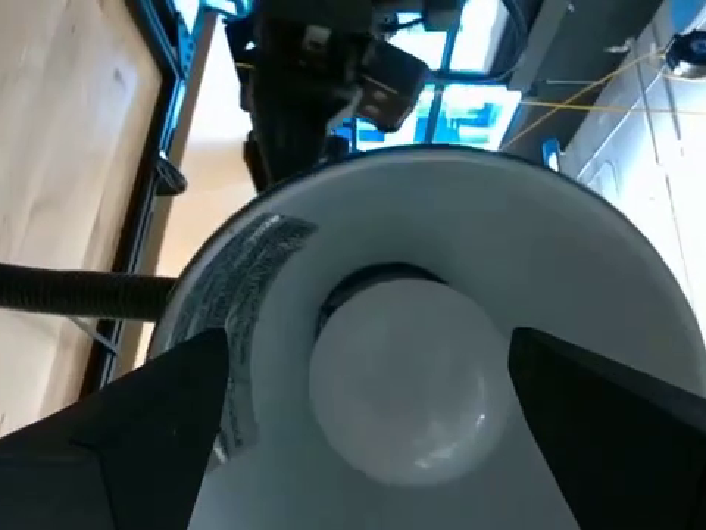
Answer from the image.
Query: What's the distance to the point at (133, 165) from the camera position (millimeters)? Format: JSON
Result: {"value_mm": 572}
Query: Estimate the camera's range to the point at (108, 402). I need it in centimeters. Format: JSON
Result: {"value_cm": 6.7}
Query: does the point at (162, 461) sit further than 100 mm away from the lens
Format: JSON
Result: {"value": false}
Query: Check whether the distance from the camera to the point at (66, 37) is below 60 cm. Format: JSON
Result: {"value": true}
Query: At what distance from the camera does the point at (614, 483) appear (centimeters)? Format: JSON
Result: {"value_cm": 7.5}
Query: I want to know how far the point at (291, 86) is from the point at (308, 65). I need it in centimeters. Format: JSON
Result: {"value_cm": 1.3}
